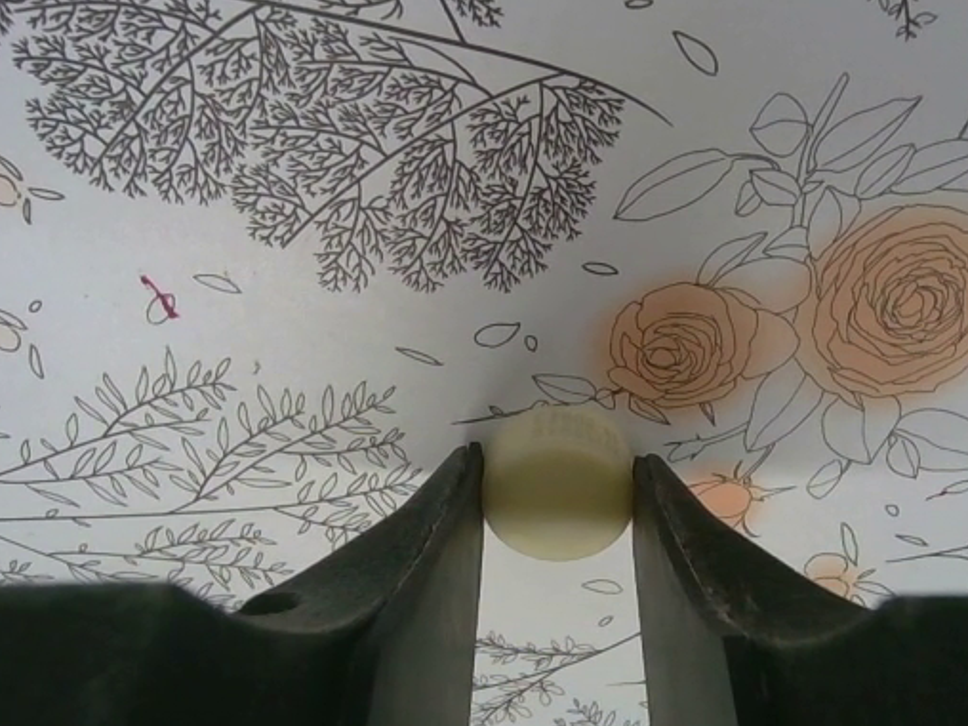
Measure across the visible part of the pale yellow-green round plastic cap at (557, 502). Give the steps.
Physical size: about 3.1 cm
Opposite edges: (557, 406), (557, 559)
Size in pixels = 559 - 406 = 153 px
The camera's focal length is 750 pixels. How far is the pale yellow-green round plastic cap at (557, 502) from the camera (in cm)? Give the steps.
Depth = focal length * physical size / size in pixels = 750 * 3.1 / 153 = 15.2 cm
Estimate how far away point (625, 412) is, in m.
0.145
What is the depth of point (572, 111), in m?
0.116
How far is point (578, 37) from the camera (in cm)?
11.1
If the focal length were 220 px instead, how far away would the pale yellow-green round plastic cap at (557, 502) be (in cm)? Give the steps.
Depth = focal length * physical size / size in pixels = 220 * 3.1 / 153 = 4.5 cm
